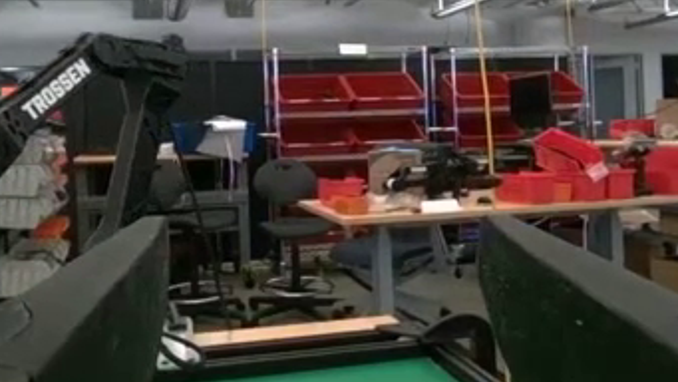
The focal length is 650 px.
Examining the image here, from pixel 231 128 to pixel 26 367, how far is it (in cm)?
447.1

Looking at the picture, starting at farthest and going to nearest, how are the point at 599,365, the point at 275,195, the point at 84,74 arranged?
the point at 275,195 > the point at 84,74 > the point at 599,365

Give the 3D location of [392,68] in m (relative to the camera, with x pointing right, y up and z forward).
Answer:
(0.413, 0.986, 5.159)

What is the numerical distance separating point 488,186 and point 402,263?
80.6cm

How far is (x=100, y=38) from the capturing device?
0.691 meters

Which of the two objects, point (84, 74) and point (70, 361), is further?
point (84, 74)

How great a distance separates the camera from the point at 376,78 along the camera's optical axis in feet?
16.188

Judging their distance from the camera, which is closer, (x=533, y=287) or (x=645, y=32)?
(x=533, y=287)

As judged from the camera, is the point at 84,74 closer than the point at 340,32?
Yes

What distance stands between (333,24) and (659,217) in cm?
279.6

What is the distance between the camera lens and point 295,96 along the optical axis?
15.643 feet

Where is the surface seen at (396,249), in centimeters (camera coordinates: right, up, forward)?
(29.9, -31.3, 362.7)

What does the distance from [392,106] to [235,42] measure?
1.395 m

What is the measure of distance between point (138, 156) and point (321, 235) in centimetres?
272.9

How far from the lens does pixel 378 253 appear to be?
3.131 m

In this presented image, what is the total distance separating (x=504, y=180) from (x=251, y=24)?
297.2 cm

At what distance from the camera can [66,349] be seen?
6.3 cm

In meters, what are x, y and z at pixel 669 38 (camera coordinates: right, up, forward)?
(2.744, 1.293, 5.632)

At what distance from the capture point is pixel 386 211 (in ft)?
9.026

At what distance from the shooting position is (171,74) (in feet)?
2.505

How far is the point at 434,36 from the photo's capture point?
5.418 meters

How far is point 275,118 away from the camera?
4704 mm

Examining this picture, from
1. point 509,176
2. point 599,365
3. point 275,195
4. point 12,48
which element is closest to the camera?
point 599,365
